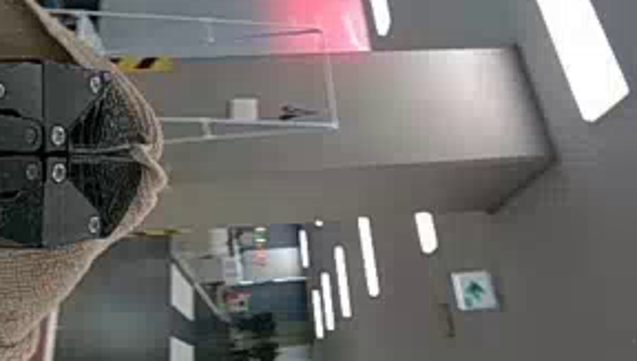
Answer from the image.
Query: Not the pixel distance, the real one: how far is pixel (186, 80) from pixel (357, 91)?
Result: 87 cm
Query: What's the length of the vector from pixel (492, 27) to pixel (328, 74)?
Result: 132 cm
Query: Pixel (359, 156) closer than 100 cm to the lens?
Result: no
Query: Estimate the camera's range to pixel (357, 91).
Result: 245 cm
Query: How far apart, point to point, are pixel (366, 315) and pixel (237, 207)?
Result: 512 cm
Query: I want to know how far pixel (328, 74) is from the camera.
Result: 229 cm
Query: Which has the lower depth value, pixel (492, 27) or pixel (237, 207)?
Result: pixel (237, 207)
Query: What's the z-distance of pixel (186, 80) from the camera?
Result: 240 cm
